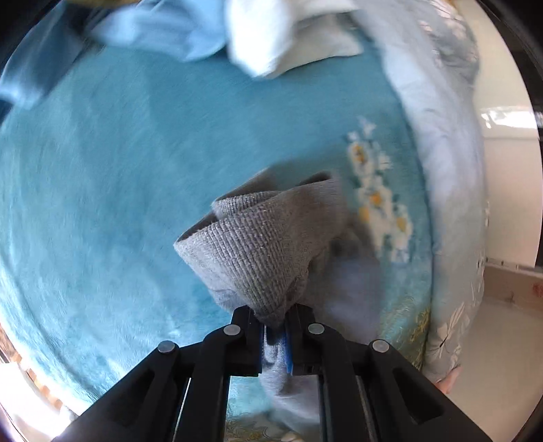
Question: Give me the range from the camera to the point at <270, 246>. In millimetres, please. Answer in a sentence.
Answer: It's 102 mm away.

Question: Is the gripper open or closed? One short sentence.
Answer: The gripper is closed, or nearly so, on grey cloth.

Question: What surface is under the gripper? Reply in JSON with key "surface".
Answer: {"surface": "teal fabric with a floral pattern"}

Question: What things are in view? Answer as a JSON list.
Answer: ["grey cloth", "teal floral fabric", "blue cloth", "white cloth", "black gripper"]

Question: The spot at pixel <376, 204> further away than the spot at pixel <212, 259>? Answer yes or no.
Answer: Yes.

